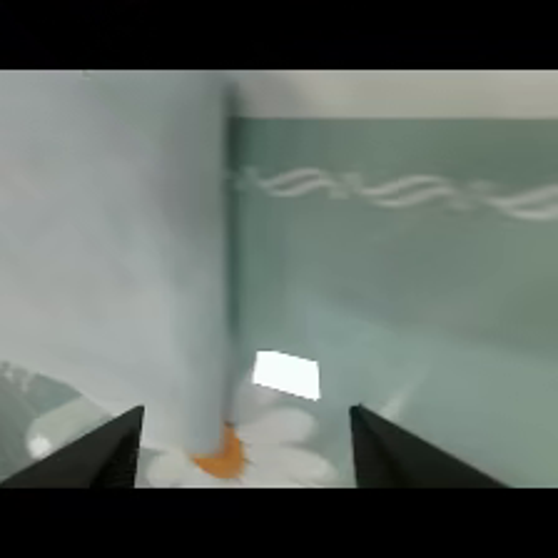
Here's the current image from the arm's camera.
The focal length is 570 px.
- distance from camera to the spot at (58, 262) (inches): 10.4
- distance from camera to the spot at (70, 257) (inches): 10.2
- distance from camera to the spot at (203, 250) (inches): 8.3
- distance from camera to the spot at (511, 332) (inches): 6.1
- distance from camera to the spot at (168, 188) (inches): 8.1
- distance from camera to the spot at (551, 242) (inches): 5.6
